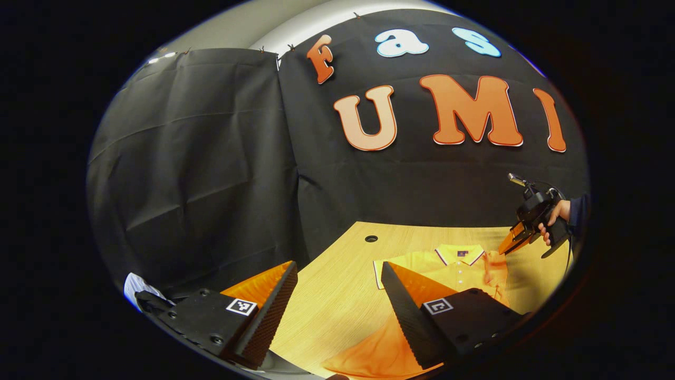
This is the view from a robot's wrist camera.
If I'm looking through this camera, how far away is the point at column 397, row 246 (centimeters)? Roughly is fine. ~55 centimeters
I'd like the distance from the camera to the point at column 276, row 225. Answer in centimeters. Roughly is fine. ~79 centimeters
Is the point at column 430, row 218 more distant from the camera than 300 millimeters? Yes
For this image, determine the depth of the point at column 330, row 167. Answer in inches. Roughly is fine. ~32 inches
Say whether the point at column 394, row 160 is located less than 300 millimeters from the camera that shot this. No
